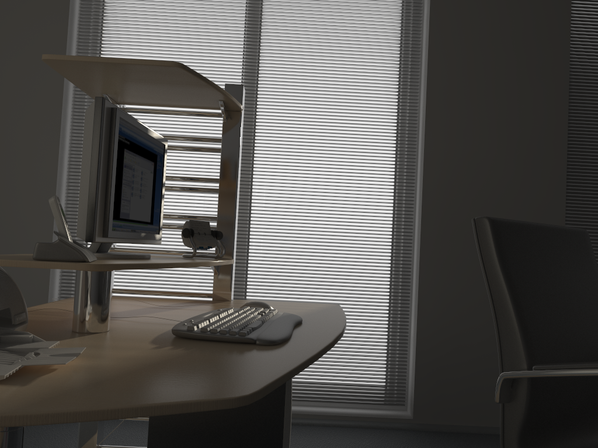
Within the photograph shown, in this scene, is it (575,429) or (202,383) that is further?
(575,429)

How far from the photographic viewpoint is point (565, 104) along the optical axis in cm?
289

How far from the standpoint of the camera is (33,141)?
9.29 feet

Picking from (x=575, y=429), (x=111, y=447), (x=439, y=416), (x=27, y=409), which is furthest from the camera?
(x=439, y=416)

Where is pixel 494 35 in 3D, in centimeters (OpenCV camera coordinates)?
(110, -106, 290)

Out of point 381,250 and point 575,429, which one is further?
point 381,250

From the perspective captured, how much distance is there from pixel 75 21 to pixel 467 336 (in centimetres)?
282

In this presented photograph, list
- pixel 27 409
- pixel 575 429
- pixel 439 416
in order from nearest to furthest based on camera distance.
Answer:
pixel 27 409
pixel 575 429
pixel 439 416

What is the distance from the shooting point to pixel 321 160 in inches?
115

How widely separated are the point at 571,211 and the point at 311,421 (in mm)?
1866

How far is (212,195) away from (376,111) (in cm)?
106

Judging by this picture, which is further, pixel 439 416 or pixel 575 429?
pixel 439 416

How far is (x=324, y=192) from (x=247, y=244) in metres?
0.52

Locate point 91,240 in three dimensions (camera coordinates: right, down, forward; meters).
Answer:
(-0.53, 0.04, 1.31)

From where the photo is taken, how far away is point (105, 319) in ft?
3.87

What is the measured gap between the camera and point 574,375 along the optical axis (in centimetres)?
101

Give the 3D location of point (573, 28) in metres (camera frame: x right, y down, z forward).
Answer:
(1.58, -1.13, 2.98)

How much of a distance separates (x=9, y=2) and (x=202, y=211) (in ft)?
5.14

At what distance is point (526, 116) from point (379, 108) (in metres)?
0.81

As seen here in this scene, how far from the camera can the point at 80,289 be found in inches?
45.7

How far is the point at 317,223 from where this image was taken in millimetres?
2904

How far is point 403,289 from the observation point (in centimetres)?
289

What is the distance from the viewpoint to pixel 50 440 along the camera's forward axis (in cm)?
239
